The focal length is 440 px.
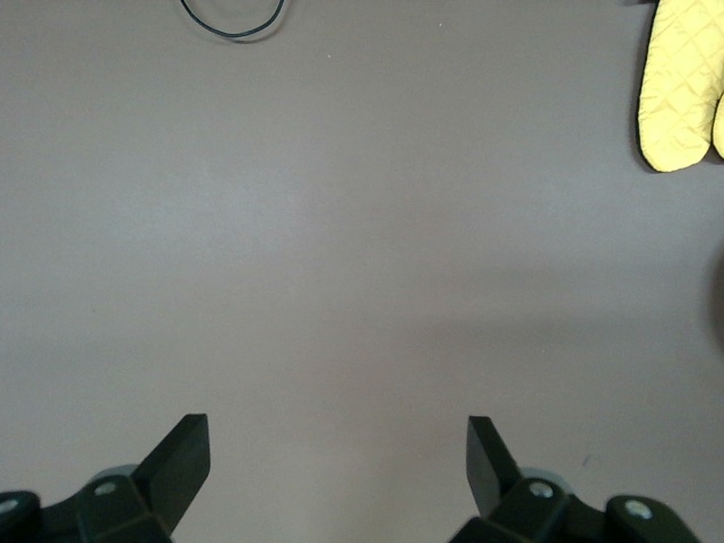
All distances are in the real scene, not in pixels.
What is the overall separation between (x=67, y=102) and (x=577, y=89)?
2.301 feet

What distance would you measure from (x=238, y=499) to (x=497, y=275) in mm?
503

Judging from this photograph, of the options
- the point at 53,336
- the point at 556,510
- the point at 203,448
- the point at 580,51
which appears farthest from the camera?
the point at 53,336

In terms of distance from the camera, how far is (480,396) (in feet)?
2.068

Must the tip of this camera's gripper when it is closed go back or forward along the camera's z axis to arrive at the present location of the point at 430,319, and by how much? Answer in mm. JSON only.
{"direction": "forward", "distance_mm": 456}

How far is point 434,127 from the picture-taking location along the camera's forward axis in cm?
59.9

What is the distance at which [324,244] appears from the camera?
61.3 centimetres

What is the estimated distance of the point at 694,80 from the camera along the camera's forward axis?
574 mm

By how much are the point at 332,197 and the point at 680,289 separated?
508mm

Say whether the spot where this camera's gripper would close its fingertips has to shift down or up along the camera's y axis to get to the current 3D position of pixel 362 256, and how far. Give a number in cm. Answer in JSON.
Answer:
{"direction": "up", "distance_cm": 9.0}

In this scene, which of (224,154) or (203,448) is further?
(224,154)

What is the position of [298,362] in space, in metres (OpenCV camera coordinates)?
(-0.097, 0.123, 0.628)

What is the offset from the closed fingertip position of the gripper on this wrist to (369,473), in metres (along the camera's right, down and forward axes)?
(0.016, 0.227, 0.478)

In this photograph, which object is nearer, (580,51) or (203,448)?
(203,448)

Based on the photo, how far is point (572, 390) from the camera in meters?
0.629

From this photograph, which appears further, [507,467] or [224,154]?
[224,154]

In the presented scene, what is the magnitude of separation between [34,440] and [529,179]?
811 millimetres

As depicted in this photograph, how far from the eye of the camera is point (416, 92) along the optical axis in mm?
595

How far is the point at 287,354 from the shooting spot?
62.7cm

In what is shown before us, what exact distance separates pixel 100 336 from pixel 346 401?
369 millimetres

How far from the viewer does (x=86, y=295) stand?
62.4cm

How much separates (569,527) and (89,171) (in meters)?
0.700

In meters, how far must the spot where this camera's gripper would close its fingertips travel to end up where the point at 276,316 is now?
0.472

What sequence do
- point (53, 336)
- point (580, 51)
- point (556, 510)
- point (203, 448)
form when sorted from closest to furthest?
point (556, 510)
point (203, 448)
point (580, 51)
point (53, 336)

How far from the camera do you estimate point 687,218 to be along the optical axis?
606 mm

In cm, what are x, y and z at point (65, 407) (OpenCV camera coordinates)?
(-44.2, 19.3, 63.9)

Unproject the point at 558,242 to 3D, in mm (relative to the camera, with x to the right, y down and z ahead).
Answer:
(269, -47, 611)
